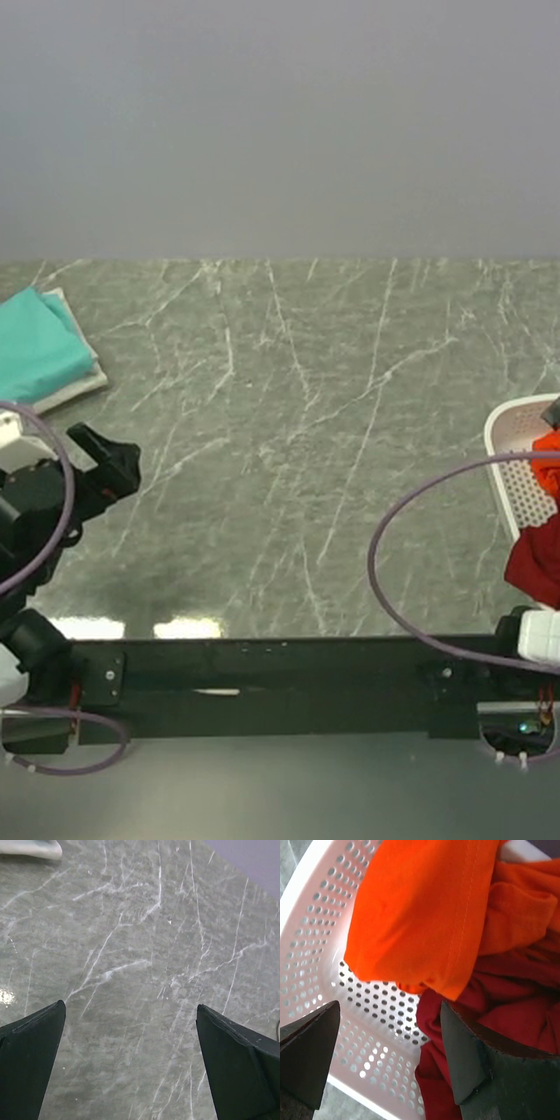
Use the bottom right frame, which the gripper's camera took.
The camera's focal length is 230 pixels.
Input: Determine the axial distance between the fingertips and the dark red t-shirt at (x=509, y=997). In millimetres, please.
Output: 18 millimetres
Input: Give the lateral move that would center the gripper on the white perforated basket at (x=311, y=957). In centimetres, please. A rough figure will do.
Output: Left 8 centimetres
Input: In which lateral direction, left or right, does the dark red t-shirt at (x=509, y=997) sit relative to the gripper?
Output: Right
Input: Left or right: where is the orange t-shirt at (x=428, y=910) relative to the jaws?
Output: Right
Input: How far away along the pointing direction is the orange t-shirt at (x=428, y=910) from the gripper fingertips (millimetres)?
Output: 47 millimetres
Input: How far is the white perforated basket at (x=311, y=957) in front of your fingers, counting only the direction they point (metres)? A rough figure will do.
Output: 0.08 metres
